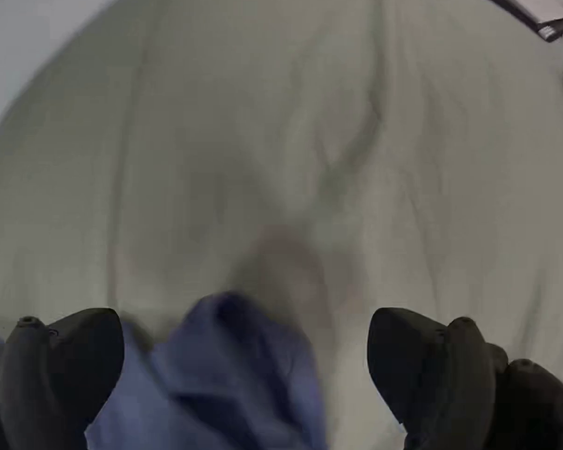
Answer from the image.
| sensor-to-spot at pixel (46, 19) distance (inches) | 14.6 |
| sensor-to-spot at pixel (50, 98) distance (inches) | 12.8 |
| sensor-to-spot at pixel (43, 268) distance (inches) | 8.2 |
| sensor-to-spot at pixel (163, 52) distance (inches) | 9.4 |
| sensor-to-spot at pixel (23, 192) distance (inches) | 10.4 |
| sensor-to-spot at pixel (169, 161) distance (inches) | 7.5 |
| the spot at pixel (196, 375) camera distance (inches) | 5.4 |
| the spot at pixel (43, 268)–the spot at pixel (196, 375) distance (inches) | 8.8 |
